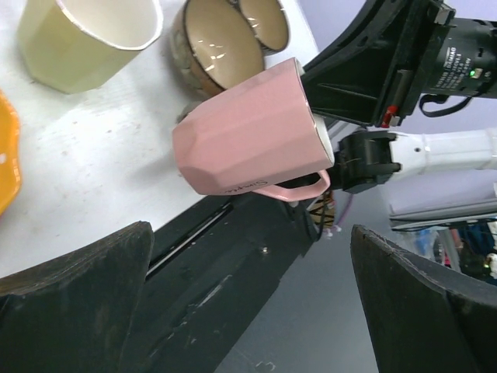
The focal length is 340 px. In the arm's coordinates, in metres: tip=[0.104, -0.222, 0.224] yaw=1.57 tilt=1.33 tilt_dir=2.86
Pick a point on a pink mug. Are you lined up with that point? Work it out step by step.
Pink mug: at (253, 132)
Where the gripper would land if lowered vertically: (66, 260)
Error right in the image ≈ 0.041 m
Error up in the image ≈ 0.077 m
Image right, in the arm's axes = (cos(yaw), sin(yaw)) = (cos(1.57), sin(1.57)) = (0.001, 1.000)
Image up, in the arm's axes = (-sin(yaw), cos(yaw)) = (-1.000, 0.001)
Move = error right × image right + error up × image up = 0.041 × (0.001, 1.000) + 0.077 × (-1.000, 0.001) = (-0.077, 0.041) m
New position = tip + move = (0.104, -0.222) + (-0.077, 0.041) = (0.027, -0.181) m
Length of the move = √((-0.077)² + 0.041²) = 0.087 m
Lined up (within 0.02 m)? 0.087 ≥ 0.02, so no
